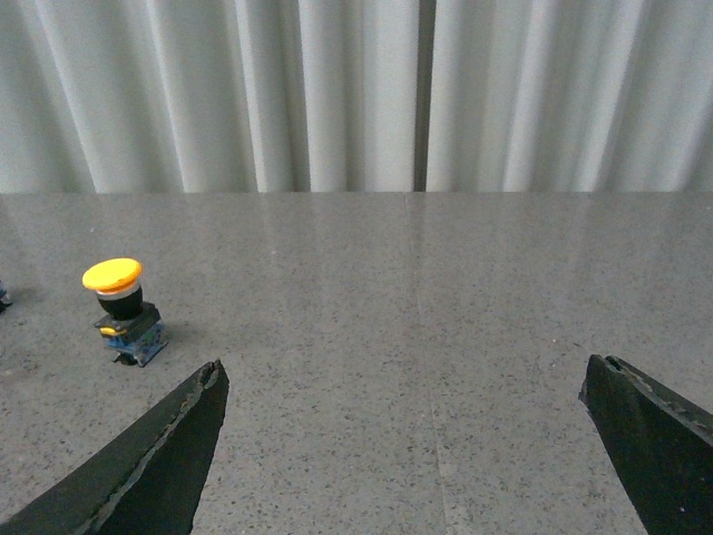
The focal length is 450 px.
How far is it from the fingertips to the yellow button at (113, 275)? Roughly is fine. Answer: about 28 cm
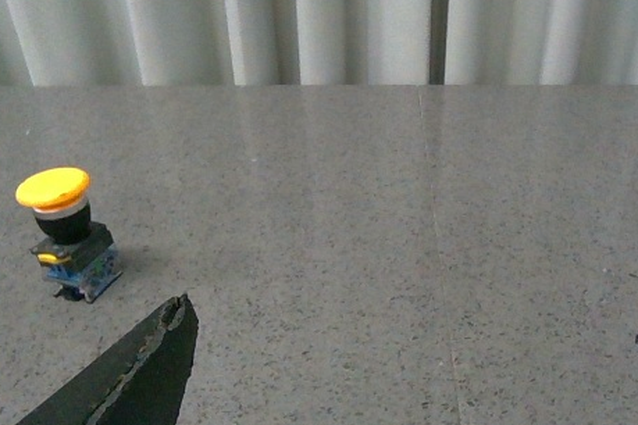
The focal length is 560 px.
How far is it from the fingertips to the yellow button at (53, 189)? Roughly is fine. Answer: about 28 cm
